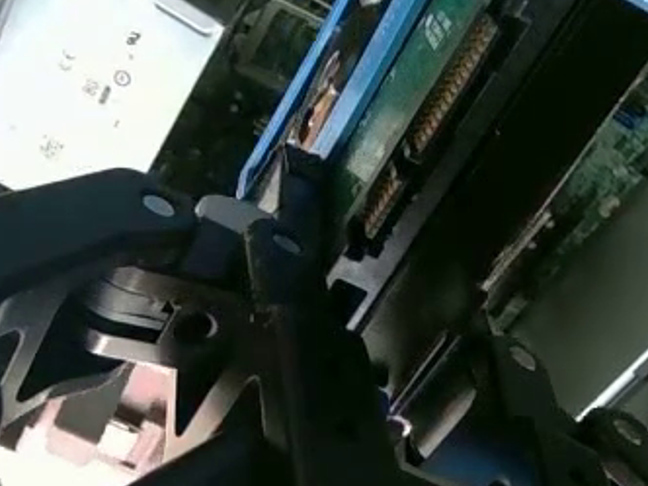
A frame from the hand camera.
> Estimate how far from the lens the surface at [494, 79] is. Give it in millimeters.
116 mm.
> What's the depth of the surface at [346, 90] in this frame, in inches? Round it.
7 in.
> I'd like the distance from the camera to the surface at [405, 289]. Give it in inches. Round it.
5 in.
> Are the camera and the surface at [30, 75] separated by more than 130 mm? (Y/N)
Y.
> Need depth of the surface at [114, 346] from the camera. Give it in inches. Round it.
4 in.
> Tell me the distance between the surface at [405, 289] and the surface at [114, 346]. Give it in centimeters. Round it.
5 cm.
